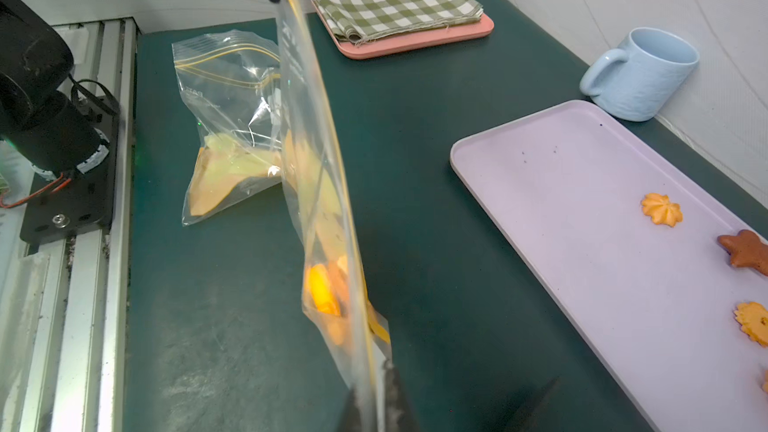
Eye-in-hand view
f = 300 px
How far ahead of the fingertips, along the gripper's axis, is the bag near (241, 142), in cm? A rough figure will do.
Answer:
30 cm
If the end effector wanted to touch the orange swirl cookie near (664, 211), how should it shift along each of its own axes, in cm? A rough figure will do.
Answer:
right 34 cm, then down 6 cm, then forward 26 cm
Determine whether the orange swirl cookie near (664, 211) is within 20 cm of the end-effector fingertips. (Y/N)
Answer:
N
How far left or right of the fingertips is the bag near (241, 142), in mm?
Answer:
left 163 mm
